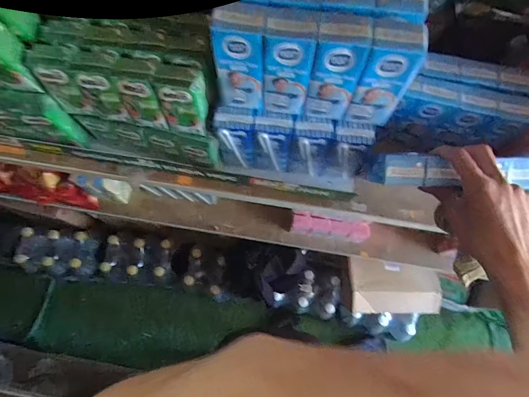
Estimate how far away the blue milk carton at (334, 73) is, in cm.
35.2
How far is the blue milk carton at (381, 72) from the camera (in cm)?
34.9
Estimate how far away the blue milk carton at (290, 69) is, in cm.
35.8
